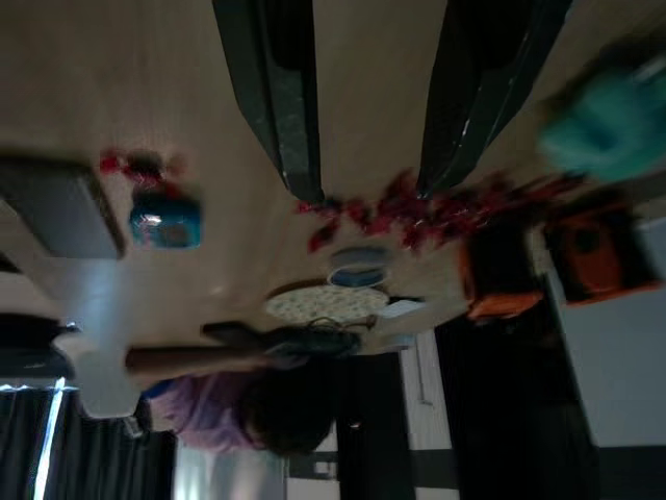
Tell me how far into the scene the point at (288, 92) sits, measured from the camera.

2.7 in, roughly.

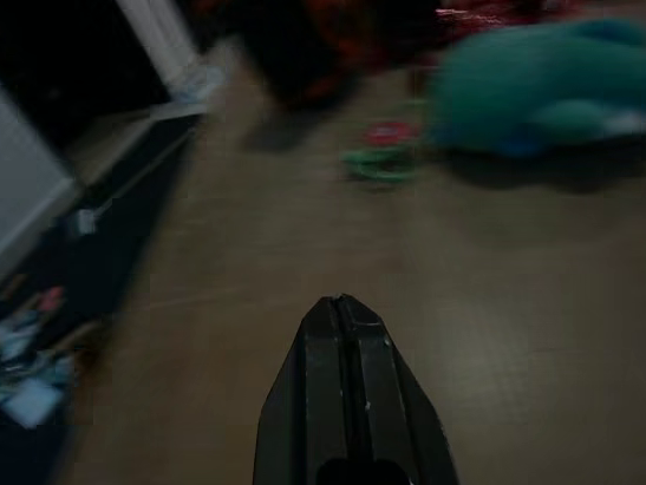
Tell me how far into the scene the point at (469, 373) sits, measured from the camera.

6.0 in, roughly.

